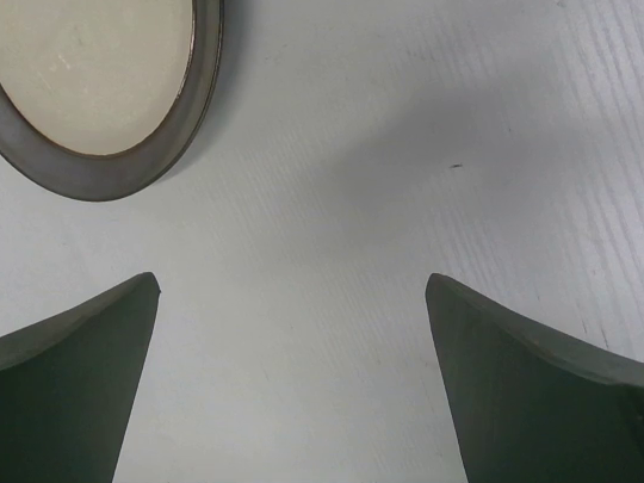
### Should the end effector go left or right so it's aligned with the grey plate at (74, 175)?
Left!

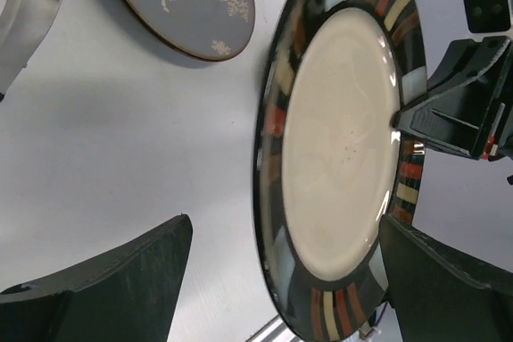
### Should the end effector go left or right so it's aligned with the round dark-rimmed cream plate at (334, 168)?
Right!

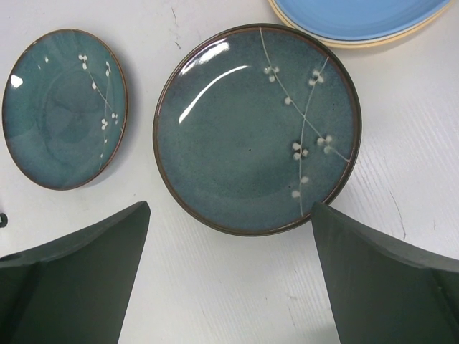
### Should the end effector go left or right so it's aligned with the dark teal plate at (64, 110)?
Left!

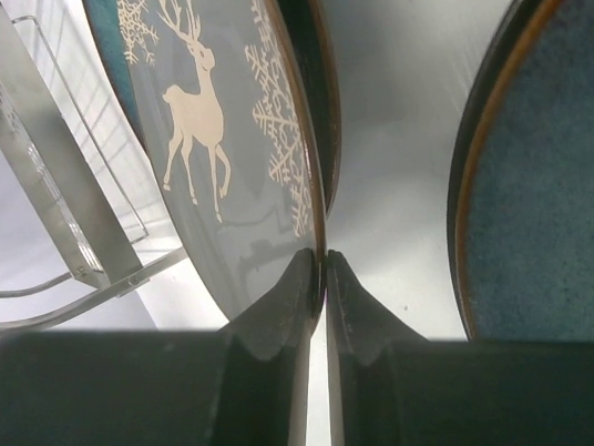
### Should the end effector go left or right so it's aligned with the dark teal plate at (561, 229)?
Right!

